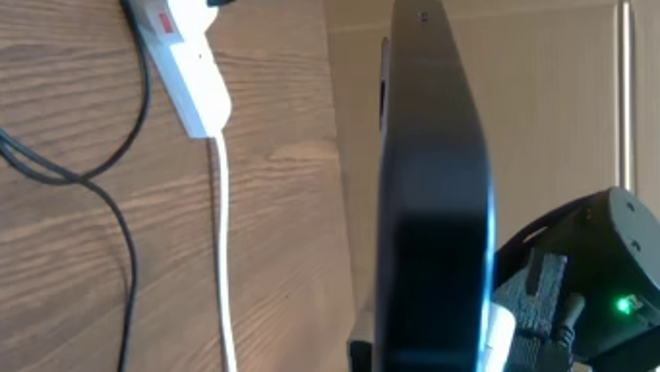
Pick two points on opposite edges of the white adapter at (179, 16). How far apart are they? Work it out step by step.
True span ≈ 6.0 cm
Opposite edges: (142, 33), (207, 4)
Span in pixels = √((207 − 142)² + (33 − 4)²) = 71 px
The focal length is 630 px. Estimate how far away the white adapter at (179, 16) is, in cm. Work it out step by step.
Depth = focal length × true span ÷ span in pixels = 630 × 6.0 ÷ 71 = 53.2 cm
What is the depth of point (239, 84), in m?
0.705
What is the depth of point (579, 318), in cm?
24.7
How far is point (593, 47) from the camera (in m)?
0.888
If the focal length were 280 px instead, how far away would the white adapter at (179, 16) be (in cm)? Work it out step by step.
Depth = focal length × true span ÷ span in pixels = 280 × 6.0 ÷ 71 = 23.7 cm
